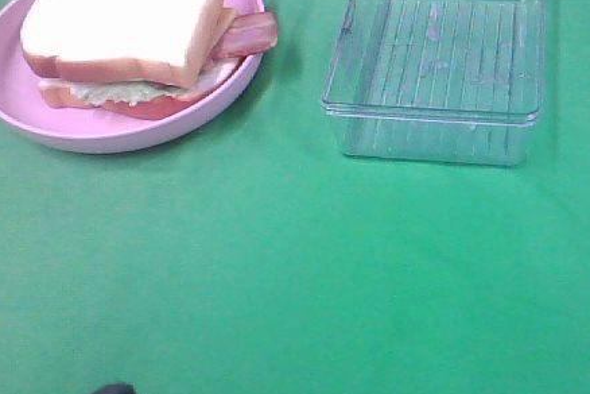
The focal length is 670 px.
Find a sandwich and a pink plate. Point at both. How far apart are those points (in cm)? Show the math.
Sandwich: at (138, 41), depth: about 43.3 cm
Pink plate: at (6, 84), depth: about 47.2 cm
Difference across the image: about 10.7 cm
Depth difference = 47.2 - 43.3 = 3.9 cm
Total distance = sqrt(difference across the image^2 + depth difference^2) = sqrt(10.7^2 + 3.9^2) = 11.4 cm
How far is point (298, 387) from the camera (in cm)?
34.3
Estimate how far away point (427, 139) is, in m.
0.408
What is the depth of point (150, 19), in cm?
44.6
